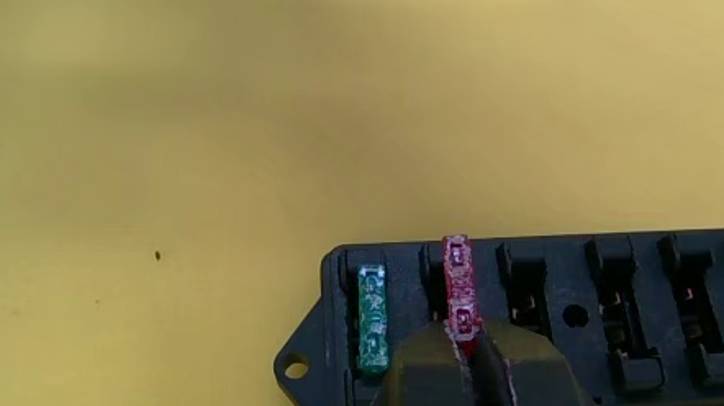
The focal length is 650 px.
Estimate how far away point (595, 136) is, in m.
0.168
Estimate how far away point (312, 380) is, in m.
0.129
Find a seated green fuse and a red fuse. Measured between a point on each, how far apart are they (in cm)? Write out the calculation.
Seated green fuse: pixel (371, 315), depth ≈ 12.1 cm
Red fuse: pixel (457, 284), depth ≈ 10.8 cm
Offset in the image plane ≈ 1.6 cm
Depth offset = 12.1 - 10.8 = 1.3 cm
Straight-line distance = √(offset in the image plane² + depth offset²) = √(1.6² + 1.3²) = 2.1 cm
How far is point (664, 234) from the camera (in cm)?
13.6
